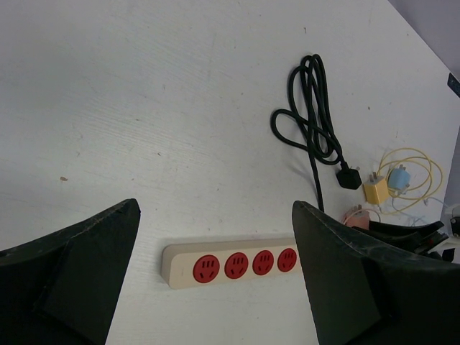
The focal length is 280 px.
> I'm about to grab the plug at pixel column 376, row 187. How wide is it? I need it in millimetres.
44 mm
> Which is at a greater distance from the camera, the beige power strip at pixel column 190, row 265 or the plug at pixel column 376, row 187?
the plug
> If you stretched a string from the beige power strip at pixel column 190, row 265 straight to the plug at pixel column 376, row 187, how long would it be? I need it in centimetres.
38.8 cm
